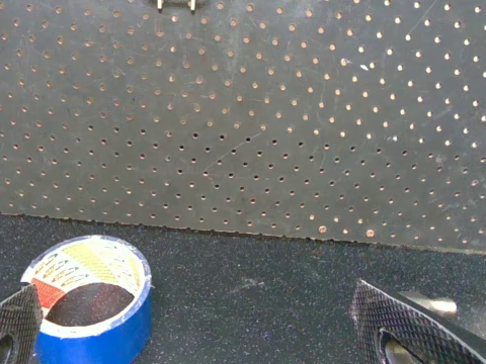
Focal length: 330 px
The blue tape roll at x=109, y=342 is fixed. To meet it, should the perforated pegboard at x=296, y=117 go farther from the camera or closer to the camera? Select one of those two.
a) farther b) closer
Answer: b
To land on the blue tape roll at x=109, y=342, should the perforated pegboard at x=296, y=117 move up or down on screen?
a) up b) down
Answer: b
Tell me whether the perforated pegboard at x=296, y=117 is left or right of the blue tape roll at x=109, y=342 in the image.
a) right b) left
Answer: a
